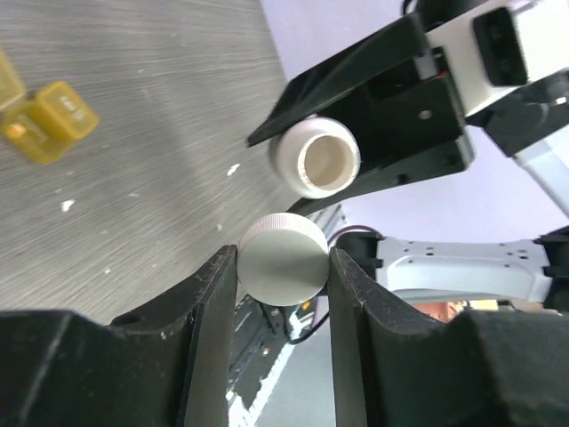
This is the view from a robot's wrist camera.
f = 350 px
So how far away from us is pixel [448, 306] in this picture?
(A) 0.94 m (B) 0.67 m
B
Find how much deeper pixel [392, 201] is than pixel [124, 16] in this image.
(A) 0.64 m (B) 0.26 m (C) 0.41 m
C
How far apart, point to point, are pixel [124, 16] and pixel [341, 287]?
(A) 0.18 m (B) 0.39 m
B
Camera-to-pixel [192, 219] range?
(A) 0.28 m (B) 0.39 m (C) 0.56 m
B
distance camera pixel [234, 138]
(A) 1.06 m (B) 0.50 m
B
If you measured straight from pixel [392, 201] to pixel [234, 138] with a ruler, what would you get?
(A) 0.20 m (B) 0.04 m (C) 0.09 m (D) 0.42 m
D
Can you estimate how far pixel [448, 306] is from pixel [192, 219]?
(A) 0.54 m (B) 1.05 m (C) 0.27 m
A
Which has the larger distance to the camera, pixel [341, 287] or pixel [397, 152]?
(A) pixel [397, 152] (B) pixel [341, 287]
A
